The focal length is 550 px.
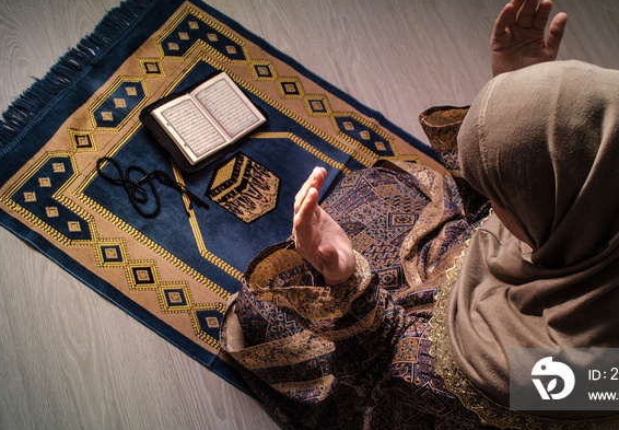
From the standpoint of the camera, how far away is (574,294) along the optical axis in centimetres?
87

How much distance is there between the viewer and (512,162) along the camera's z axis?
32.6 inches

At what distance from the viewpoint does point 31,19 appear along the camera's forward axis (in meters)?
1.87

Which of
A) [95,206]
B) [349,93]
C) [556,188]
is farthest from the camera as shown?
[349,93]

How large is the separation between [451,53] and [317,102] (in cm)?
59

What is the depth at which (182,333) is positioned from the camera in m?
1.61

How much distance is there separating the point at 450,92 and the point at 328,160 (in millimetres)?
574

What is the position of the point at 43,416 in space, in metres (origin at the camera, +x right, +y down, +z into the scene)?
(-0.71, 0.54, 1.51)

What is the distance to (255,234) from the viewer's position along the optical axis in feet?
5.74

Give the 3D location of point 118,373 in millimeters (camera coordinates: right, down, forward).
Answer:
(-531, 442, 1566)

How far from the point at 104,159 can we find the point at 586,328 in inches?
56.6

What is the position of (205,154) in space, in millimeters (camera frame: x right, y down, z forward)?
(-330, -191, 1756)

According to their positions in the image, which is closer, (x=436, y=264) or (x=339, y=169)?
(x=436, y=264)

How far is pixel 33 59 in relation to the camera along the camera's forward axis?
1.82 metres

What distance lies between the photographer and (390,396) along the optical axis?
121 centimetres

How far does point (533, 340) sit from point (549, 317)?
0.15 feet

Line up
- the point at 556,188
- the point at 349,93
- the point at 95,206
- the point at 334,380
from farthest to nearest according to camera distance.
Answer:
the point at 349,93, the point at 95,206, the point at 334,380, the point at 556,188

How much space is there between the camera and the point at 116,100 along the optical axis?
1817 mm

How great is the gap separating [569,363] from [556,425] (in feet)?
0.43

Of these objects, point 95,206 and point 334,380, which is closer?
point 334,380

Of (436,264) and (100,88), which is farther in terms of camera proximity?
(100,88)

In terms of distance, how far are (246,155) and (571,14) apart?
1489 millimetres

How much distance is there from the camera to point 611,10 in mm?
2214
